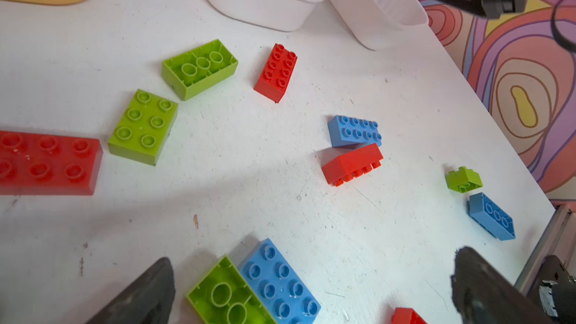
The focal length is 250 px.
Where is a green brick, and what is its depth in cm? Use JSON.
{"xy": [228, 306], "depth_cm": 16.1}
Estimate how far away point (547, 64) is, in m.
0.53
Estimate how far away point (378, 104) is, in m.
0.38
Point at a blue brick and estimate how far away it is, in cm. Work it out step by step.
Position in the image: (292, 305)
Endpoints: (265, 305), (300, 279)
Apparent size = √((300 - 265)² + (305 - 279)²) = 44 px
True size ≈ 3.0 cm
Depth = focal length · true size / apparent size = 250 · 3.0 / 44 = 17.0 cm
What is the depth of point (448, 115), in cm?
46.6
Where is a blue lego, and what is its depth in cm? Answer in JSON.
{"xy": [353, 133], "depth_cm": 29.0}
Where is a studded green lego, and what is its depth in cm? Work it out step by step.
Position in the image: (142, 129)
Endpoints: (129, 158), (157, 95)
Apparent size = √((157 - 129)² + (158 - 95)²) = 69 px
True size ≈ 5.1 cm
Depth = focal length · true size / apparent size = 250 · 5.1 / 69 = 18.5 cm
